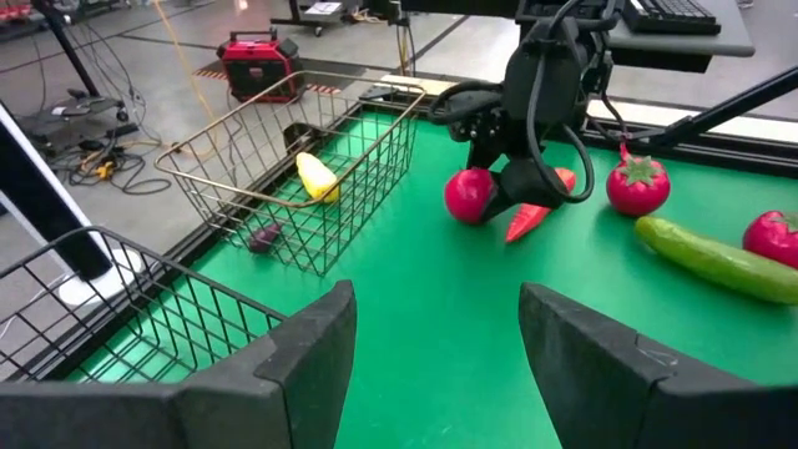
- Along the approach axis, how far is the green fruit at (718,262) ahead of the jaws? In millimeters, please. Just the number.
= 259
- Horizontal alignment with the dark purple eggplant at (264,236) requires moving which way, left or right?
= left
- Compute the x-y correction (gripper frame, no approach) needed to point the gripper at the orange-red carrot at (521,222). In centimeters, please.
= 12.9 right; 10.0 down
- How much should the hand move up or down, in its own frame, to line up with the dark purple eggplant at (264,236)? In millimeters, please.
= 124 down
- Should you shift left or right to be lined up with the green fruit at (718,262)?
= right
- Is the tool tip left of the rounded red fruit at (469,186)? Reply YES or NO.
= YES.
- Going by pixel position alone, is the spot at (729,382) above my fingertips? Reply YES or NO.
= NO.
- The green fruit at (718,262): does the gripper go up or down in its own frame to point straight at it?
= down
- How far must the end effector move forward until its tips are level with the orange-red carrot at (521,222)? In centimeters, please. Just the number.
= 35.4
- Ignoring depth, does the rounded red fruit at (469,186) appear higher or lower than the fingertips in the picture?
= Higher.
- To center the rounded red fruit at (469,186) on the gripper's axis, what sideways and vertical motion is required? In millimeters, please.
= 66 right; 60 down
